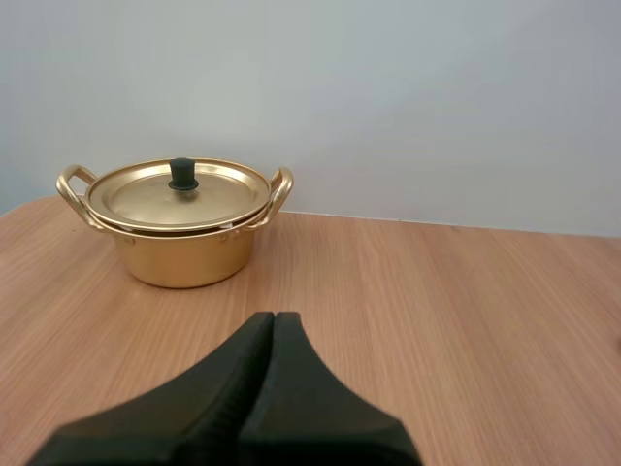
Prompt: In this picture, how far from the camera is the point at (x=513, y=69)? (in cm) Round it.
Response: 41

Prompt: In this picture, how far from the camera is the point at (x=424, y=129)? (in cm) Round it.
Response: 45

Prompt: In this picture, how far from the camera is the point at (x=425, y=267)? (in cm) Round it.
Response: 42

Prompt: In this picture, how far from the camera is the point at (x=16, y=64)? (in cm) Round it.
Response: 41

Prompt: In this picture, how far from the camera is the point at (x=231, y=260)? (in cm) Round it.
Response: 35

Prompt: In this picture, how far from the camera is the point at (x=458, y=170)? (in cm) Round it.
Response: 47

